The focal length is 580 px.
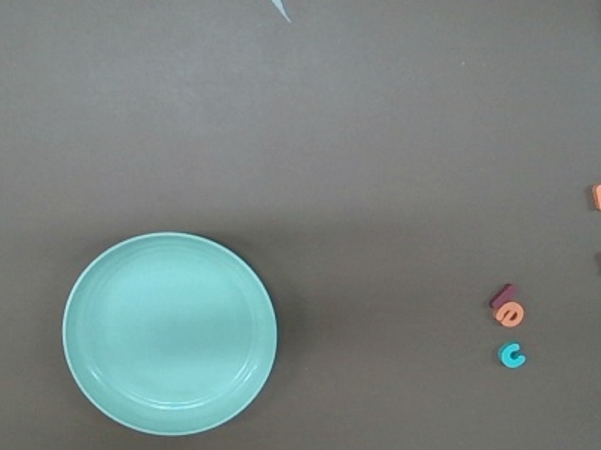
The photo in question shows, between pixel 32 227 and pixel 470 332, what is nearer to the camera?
pixel 32 227

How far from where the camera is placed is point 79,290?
0.511m

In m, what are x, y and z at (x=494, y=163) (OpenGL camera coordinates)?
(0.178, 0.056, -0.562)

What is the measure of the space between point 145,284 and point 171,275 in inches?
1.01

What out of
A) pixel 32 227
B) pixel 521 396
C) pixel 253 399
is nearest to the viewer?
pixel 32 227

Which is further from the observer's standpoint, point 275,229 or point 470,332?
point 470,332

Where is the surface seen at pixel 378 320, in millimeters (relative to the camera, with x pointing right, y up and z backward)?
(75, -93, -569)

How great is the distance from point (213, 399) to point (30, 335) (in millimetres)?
186

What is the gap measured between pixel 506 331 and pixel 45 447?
472 millimetres

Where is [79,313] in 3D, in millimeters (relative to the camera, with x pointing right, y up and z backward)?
(-205, -82, -517)

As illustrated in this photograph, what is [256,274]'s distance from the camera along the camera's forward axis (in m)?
0.545

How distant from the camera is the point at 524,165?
0.566 metres

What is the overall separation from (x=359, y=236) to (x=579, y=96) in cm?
23.6

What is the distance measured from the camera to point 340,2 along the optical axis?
0.522m

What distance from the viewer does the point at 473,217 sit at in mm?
567

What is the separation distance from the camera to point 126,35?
50.1 cm

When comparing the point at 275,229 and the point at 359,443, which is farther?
the point at 359,443

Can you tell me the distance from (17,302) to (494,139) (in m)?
0.471

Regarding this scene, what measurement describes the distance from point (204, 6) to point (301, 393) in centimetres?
37.2

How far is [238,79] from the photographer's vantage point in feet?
1.706

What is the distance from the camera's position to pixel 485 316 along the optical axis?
58.2 centimetres

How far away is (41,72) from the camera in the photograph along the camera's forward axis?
0.496 metres

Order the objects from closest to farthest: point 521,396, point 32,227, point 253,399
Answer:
point 32,227 < point 253,399 < point 521,396
